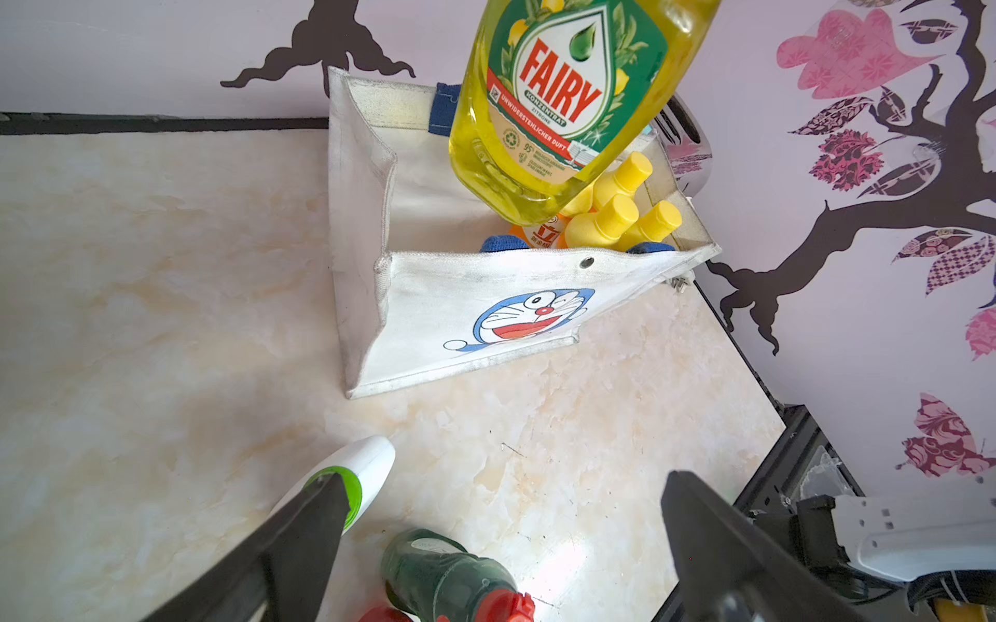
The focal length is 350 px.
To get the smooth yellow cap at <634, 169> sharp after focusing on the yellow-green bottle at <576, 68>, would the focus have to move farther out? Yes.
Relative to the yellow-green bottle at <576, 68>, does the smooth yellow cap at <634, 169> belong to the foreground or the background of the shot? The background.
